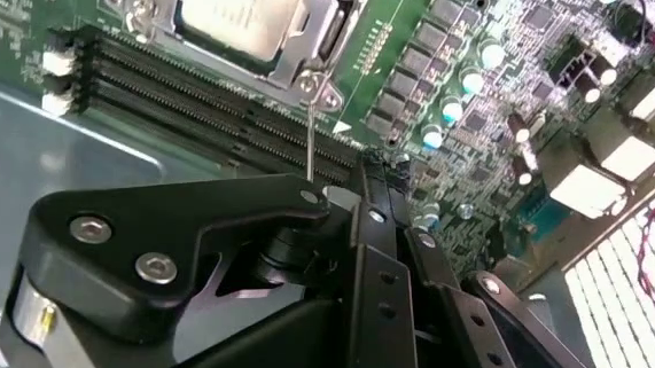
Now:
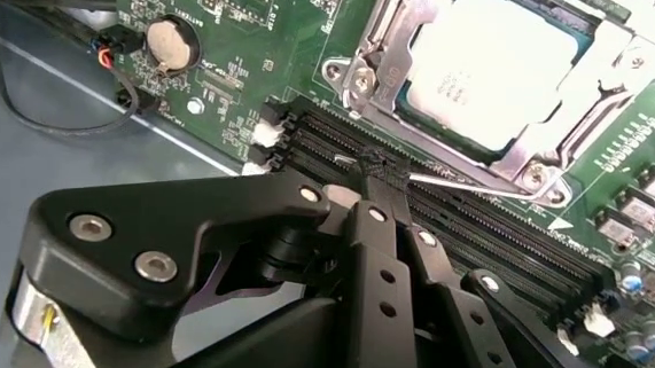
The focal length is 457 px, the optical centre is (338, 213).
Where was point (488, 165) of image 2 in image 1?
[266, 77]
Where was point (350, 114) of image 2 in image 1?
[138, 38]
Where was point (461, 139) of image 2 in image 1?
[241, 54]
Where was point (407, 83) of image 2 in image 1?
[179, 2]
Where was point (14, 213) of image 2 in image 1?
out of view
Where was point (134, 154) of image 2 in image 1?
out of view
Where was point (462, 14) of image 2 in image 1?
out of view
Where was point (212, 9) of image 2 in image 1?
out of view
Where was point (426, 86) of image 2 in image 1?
[196, 5]
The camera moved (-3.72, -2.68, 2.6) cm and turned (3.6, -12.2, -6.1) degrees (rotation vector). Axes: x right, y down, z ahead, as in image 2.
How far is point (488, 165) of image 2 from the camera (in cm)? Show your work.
In image 1: (266, 77)
Lens distortion: small
Corrected for the turn = (266, 77) rotated by (-3.6, 12.2, 6.1) degrees = (377, 107)
Shift in x = 377 - 488 = -111 px
Pixels from centre = 377 - 338 = 39 px
Depth = (focal length * move right - pixels from centre * move ahead) / shift = (457 * (-3.72) - 39 * 2.6) / (-111) = (-1700.04 - 101.4) / (-111) = -1801.44 / (-111) = 16.2 cm
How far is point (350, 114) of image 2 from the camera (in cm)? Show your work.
In image 1: (138, 38)
Lens distortion: small
Corrected for the turn = (138, 38) rotated by (-3.6, 12.2, 6.1) degrees = (265, 66)
Shift in x = 265 - 350 = -85 px
Pixels from centre = 265 - 338 = -73 px
Depth = (focal length * move right - pixels from centre * move ahead) / shift = (457 * (-3.72) - (-73) * 2.6) / (-85) = (-1700.04 - (-189.8)) / (-85) = -1510.24 / (-85) = 17.8 cm
